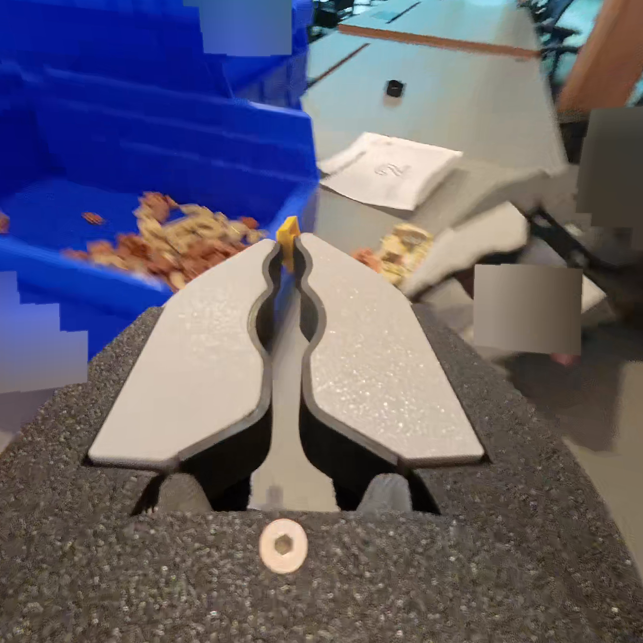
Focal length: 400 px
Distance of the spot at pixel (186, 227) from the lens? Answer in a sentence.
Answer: The depth of the spot at pixel (186, 227) is 0.328 m.
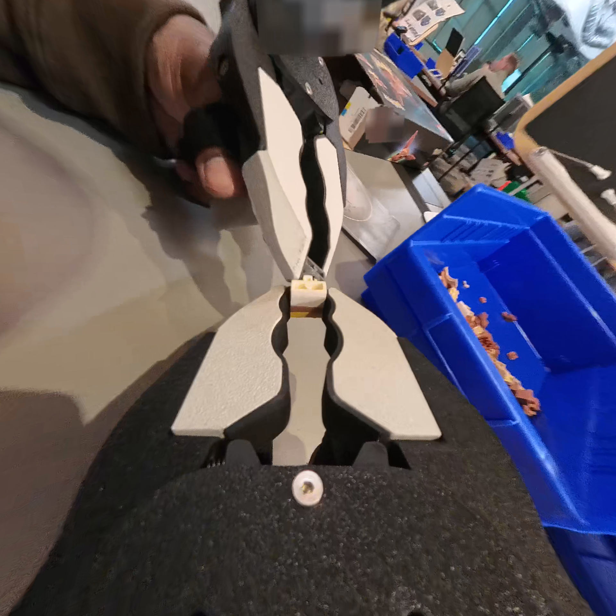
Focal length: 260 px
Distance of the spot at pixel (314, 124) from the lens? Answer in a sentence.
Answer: The depth of the spot at pixel (314, 124) is 0.153 m.
